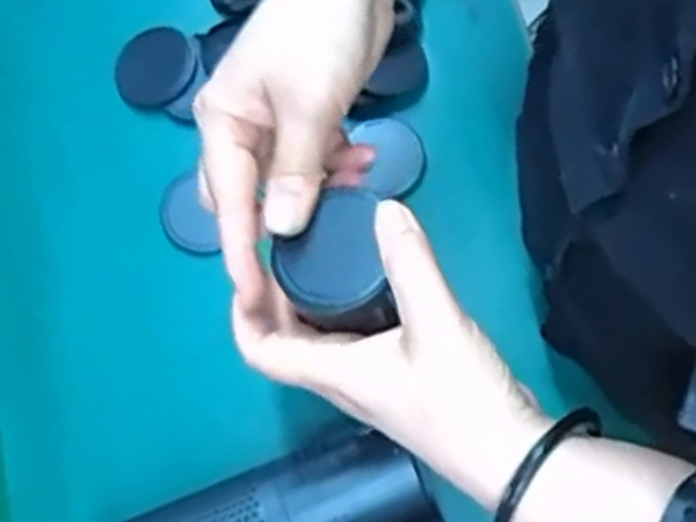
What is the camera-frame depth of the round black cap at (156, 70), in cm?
58.1
